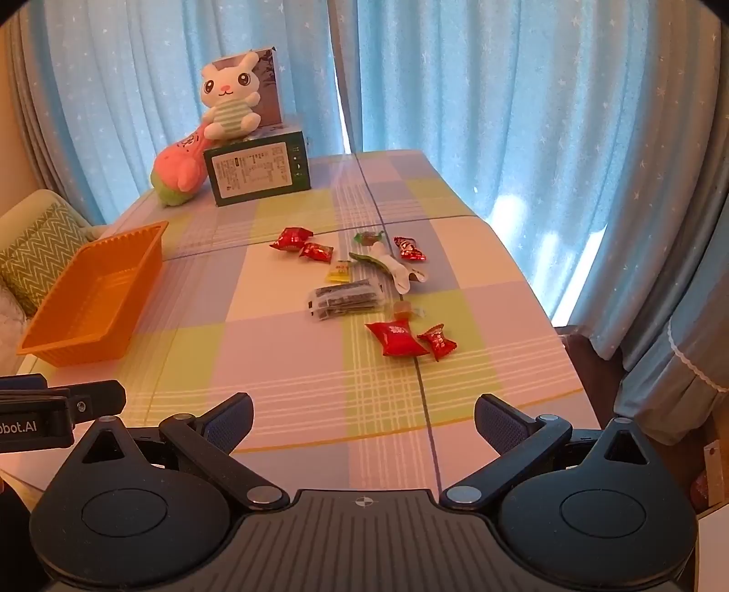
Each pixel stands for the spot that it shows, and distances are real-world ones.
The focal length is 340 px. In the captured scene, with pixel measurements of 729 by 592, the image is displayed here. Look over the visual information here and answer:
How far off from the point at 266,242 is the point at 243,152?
0.222m

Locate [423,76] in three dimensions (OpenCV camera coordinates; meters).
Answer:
(0.153, -0.615, 0.711)

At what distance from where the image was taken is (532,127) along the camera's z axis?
0.760 meters

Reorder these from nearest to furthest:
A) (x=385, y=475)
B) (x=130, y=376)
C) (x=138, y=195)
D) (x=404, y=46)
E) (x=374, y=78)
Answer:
(x=385, y=475) < (x=130, y=376) < (x=404, y=46) < (x=374, y=78) < (x=138, y=195)

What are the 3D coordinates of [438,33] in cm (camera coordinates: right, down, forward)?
(18.8, -70.4, 62.1)

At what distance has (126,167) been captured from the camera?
1.048 metres

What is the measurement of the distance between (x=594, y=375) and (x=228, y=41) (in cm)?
176.2

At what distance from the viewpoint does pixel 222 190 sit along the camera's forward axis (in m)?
0.630

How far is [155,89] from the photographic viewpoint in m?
0.756

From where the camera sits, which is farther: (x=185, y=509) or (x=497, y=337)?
(x=497, y=337)

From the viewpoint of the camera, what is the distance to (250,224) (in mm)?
578

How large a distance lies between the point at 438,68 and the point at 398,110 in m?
0.170

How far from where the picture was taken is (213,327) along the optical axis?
401 millimetres

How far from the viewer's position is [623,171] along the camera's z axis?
732 mm

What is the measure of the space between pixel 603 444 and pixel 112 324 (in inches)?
17.14

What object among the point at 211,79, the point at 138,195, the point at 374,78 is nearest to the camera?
the point at 211,79

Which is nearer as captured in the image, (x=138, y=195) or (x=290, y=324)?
(x=290, y=324)

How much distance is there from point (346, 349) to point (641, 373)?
1.219 meters

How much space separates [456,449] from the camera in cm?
27.3

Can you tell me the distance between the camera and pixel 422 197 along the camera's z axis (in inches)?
23.94

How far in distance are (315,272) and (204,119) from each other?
43.6 centimetres

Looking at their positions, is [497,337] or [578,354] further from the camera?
[578,354]

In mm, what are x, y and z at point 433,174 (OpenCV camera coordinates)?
(153, -307, 691)
